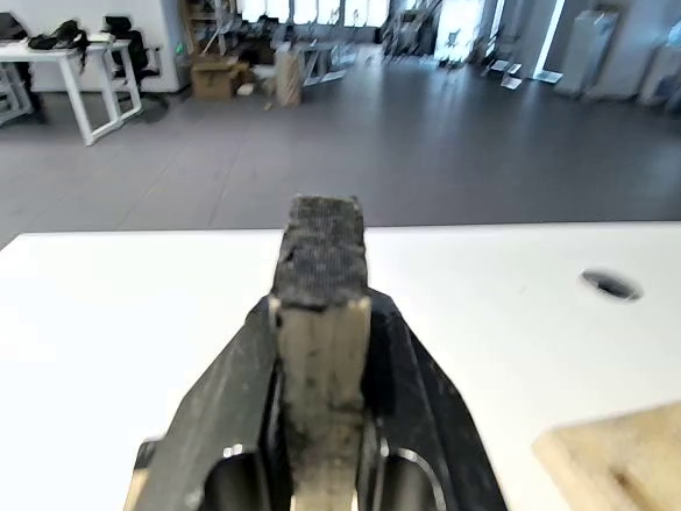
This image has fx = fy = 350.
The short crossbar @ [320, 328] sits 5.5 centimeters from the camera.
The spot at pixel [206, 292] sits 35.9 centimeters from the camera.
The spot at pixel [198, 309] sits 33.9 centimeters from the camera.
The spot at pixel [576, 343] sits 32.0 centimeters from the camera.
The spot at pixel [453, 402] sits 5.9 centimeters from the camera.
